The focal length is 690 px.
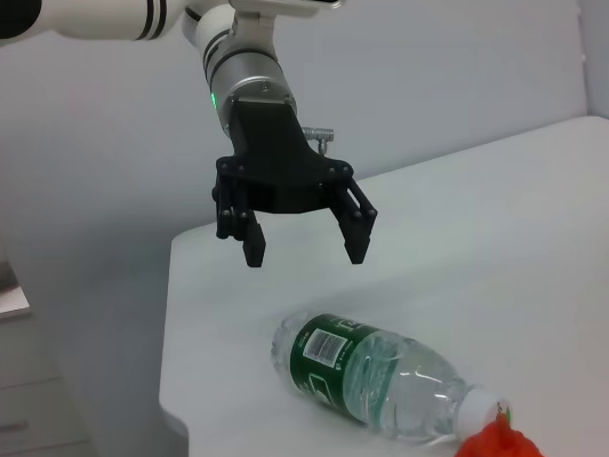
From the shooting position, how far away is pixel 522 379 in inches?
18.28

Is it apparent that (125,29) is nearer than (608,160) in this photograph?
Yes

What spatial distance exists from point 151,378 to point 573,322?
64.8cm

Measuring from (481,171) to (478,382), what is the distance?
1.391 ft

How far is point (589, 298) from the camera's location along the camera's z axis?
1.751 ft

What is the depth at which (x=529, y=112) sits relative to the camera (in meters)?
0.936

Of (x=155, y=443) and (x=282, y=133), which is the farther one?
(x=155, y=443)

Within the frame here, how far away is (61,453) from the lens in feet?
4.862

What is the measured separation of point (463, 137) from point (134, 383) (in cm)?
57.2

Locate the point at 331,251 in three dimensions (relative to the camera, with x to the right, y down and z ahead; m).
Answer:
(0.029, 0.025, 0.736)

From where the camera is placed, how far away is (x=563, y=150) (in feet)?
2.770

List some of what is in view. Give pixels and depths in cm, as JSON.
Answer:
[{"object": "bottle", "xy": [379, 376], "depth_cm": 42.8}]

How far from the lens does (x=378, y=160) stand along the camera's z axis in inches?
36.80

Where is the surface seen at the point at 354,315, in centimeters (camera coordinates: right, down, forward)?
(4.4, 7.6, 59.8)

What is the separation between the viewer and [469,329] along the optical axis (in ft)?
1.755

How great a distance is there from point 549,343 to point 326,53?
510 millimetres

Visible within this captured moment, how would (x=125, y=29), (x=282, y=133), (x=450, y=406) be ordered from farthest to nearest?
(x=125, y=29), (x=282, y=133), (x=450, y=406)

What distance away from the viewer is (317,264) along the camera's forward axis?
0.717 meters
